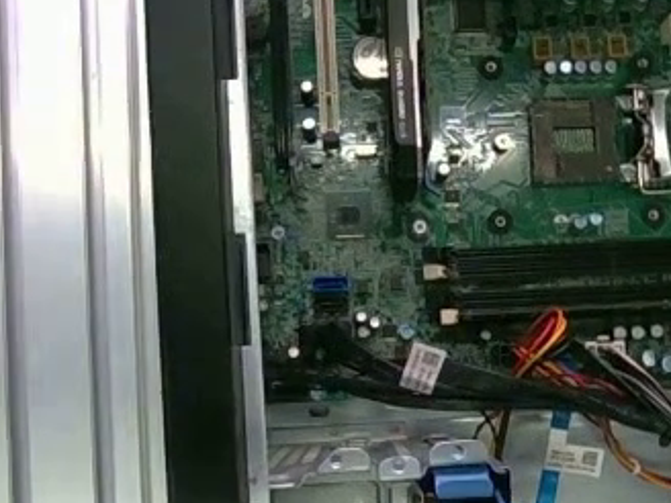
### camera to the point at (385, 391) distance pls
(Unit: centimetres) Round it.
32 centimetres

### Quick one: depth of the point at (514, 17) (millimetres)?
400 millimetres

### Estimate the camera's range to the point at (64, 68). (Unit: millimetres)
423 millimetres

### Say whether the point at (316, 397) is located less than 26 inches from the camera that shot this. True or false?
true

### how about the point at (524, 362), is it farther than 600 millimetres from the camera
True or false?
false

